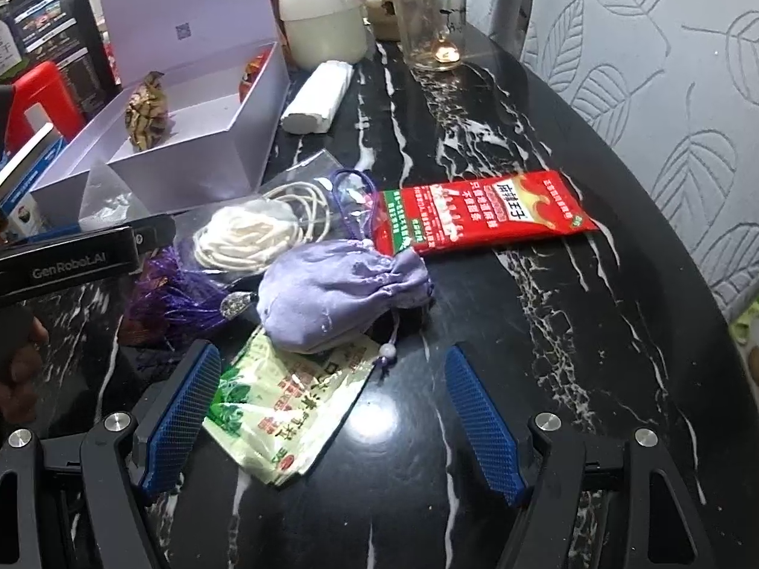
Tip to tip, the lilac drawstring pouch at [325, 291] measures about 74 millimetres.
Going straight from the small red snack packet at [502, 210] to the lilac drawstring pouch at [325, 291] covers 117 millimetres.
The true width of the lilac drawstring pouch at [325, 291] is 45 millimetres.
